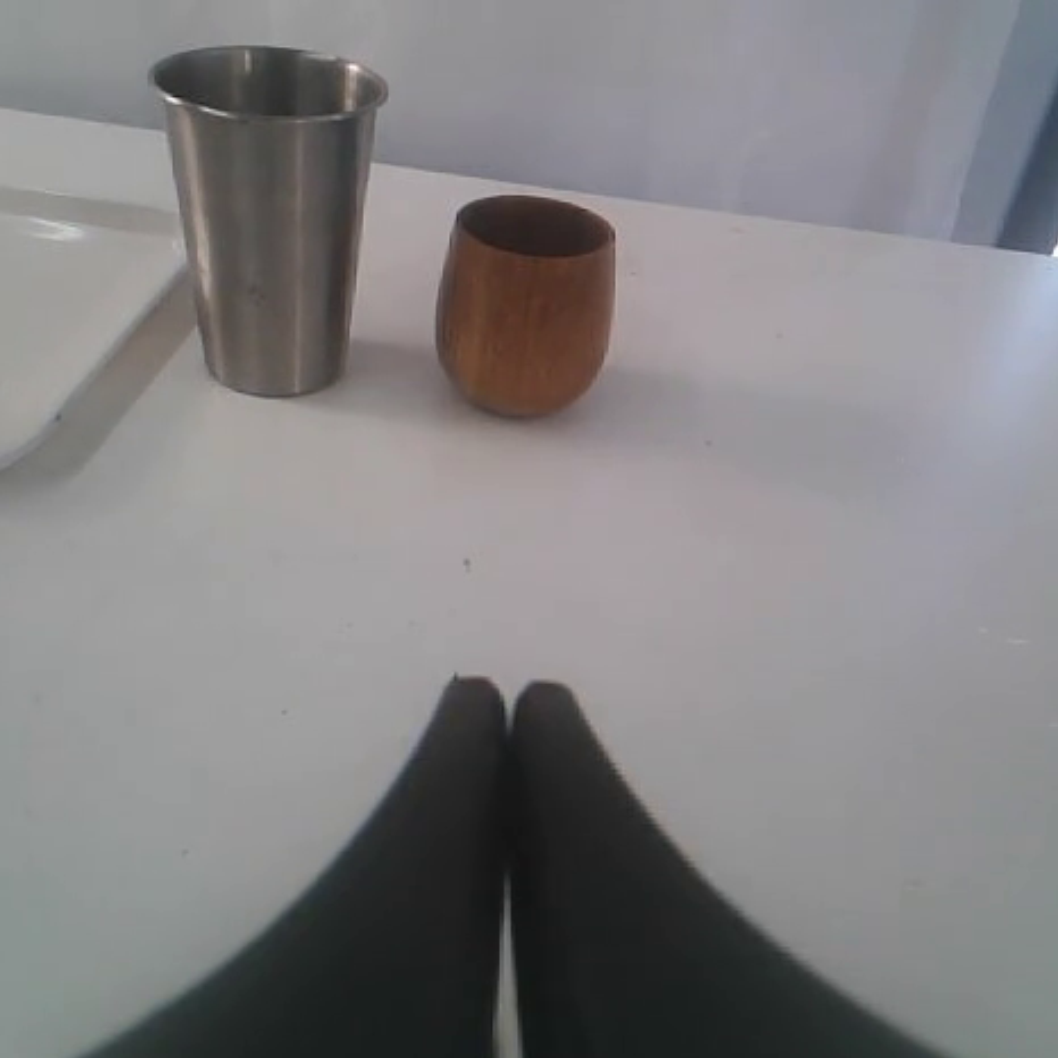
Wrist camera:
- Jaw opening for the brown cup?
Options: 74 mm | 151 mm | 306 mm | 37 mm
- 74 mm
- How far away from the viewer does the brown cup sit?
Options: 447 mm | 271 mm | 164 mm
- 447 mm
